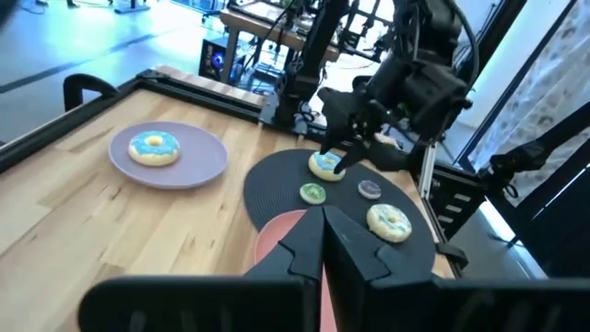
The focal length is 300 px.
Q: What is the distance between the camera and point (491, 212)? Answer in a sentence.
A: That's 2.76 m.
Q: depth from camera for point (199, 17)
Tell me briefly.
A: 4.89 m from the camera.
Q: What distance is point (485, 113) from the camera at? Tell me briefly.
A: Depth: 3.25 m.
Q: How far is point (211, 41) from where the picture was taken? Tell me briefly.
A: Estimated at 2.51 m.
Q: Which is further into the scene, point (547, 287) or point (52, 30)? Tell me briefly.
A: Looks like point (52, 30).
